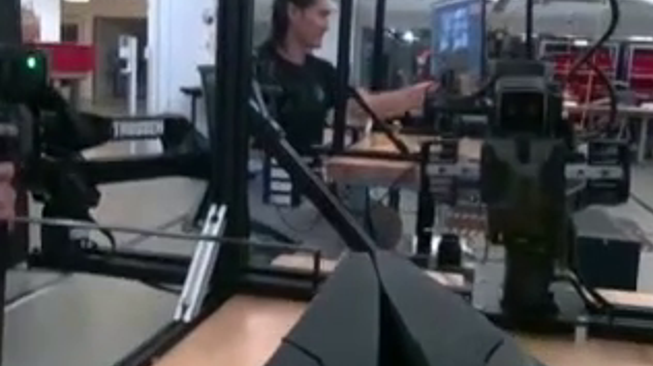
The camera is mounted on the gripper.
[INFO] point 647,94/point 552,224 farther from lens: point 647,94
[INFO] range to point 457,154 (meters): 0.66
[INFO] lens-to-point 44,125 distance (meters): 0.86
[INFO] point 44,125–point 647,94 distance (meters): 5.13
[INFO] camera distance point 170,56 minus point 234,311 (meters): 3.86
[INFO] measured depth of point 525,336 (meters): 0.73
